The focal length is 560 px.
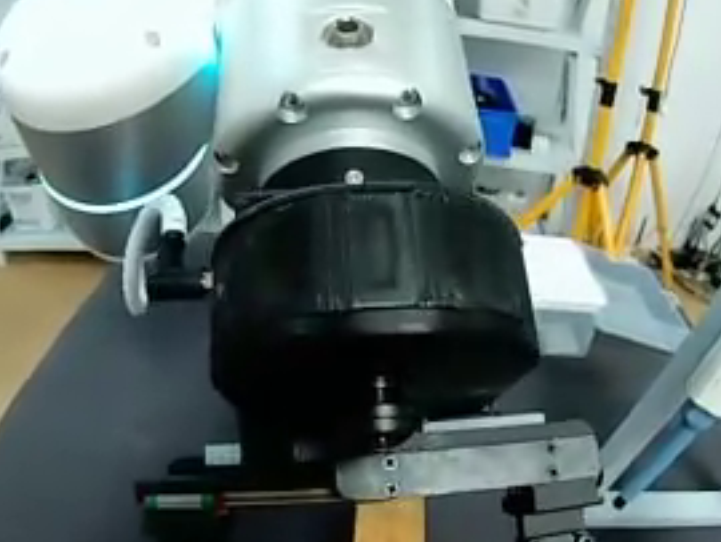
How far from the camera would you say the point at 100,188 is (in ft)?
0.824

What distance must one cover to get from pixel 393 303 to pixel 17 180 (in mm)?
2610

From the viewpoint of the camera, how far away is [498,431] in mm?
144

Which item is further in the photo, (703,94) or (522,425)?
(703,94)

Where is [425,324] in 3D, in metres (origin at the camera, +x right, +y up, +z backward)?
(0.011, -0.009, -0.090)

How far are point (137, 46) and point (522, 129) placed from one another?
1.733m

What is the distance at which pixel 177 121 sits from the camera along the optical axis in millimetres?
241

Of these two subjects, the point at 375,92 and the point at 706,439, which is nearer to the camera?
the point at 375,92

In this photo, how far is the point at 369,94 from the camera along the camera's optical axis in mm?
164

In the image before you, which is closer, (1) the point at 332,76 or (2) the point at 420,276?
(2) the point at 420,276

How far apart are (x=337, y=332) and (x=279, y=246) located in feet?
0.063

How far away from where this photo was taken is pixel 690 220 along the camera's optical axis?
2316mm

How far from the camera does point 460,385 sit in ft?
0.387

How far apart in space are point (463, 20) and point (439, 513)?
1.519 metres

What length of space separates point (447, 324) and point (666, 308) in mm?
538

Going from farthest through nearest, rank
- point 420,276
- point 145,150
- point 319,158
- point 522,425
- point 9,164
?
point 9,164
point 145,150
point 319,158
point 522,425
point 420,276

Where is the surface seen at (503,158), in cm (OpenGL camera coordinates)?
(44.3, 36.3, -172.1)

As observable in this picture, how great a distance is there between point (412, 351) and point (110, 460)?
1.255 feet

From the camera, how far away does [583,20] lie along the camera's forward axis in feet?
6.028

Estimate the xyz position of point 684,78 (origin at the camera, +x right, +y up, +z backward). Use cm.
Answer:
(133.4, 86.6, -200.2)

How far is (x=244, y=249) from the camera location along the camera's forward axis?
103mm

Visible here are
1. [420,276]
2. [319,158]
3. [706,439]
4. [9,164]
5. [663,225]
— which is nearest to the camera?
[420,276]

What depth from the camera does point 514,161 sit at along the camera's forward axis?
68.40 inches
